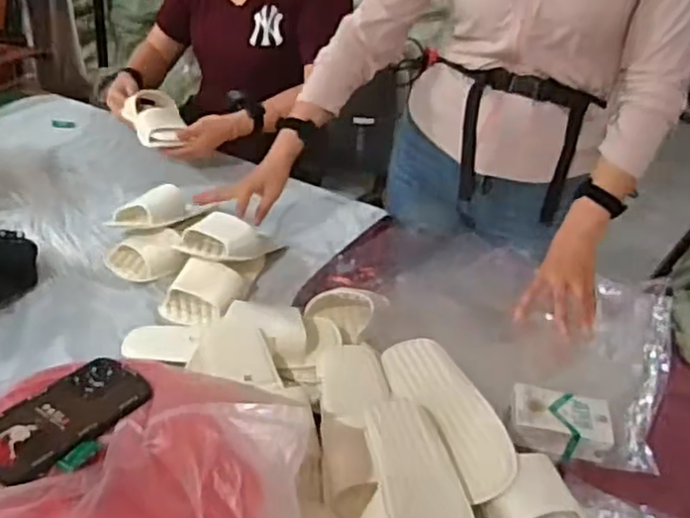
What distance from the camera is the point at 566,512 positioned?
0.728 m

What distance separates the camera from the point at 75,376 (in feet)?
2.150

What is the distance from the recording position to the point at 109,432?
595mm

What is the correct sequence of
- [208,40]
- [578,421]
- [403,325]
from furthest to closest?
[208,40]
[403,325]
[578,421]

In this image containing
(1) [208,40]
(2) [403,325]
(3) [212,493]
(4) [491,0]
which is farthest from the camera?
(1) [208,40]

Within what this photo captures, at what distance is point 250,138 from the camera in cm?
141.7

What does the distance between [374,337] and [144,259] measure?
0.382 metres

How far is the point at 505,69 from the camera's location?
1120mm

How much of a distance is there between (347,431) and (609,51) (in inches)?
29.75

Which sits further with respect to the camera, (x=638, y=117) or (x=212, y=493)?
(x=638, y=117)

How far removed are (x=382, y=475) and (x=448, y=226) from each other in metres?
0.725

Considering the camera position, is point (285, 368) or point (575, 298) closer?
point (285, 368)

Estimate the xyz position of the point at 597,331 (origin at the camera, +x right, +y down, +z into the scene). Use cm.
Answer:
(38.4, 11.4, 109.2)

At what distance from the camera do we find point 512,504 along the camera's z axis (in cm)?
70.3

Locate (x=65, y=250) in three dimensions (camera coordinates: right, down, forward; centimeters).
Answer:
(-45.0, -1.4, 105.5)

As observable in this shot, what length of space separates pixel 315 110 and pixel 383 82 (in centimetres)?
83.6

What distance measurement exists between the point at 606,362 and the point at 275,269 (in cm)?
51.2

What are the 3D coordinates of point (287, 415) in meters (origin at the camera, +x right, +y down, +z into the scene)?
(-0.050, 0.135, 0.578)

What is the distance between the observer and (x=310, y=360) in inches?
34.25

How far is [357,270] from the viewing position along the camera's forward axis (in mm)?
1142

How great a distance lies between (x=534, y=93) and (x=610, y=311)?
369 millimetres

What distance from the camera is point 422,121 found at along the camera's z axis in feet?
4.051

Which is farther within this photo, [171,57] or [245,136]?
[171,57]
